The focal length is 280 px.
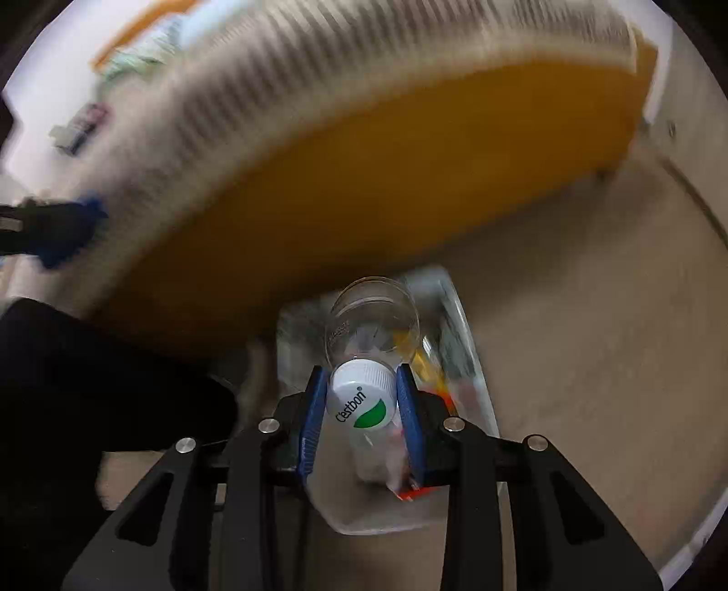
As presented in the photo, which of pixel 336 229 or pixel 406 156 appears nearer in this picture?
pixel 406 156

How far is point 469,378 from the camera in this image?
0.912 feet

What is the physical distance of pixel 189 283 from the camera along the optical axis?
0.980 feet

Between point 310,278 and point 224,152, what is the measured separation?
0.237 meters

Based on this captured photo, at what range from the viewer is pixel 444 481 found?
2.54 inches

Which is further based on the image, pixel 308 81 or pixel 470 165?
pixel 470 165

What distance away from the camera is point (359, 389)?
0.116m

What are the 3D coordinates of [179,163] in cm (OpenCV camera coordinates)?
(-14.8, -11.2, 17.1)

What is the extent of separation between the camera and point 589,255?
425 millimetres

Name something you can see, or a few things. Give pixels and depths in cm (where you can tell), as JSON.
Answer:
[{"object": "clear bottle", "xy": [371, 328]}, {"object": "clear bin", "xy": [473, 364]}, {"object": "wooden floor", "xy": [592, 318], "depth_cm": 38.8}]

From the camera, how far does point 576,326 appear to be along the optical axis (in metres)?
0.396

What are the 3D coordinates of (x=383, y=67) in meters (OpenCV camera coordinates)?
(0.017, -0.183, 0.161)

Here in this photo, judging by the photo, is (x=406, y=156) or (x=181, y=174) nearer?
(x=181, y=174)

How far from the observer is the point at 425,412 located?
0.289 feet

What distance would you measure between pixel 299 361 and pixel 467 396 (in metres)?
0.204

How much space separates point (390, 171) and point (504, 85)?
0.163m

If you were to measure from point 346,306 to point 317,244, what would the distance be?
195 millimetres

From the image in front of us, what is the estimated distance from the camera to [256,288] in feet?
1.203
